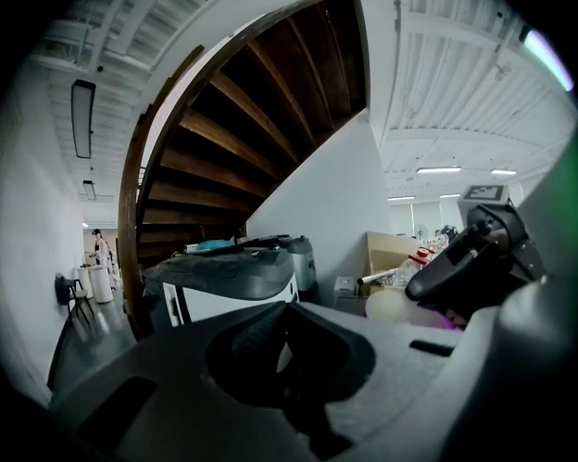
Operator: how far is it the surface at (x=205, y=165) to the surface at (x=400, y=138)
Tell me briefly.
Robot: Close to 261 centimetres.
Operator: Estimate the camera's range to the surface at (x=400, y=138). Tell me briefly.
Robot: It's 158 centimetres away.
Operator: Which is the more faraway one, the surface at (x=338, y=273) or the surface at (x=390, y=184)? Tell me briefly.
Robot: The surface at (x=390, y=184) is deeper.
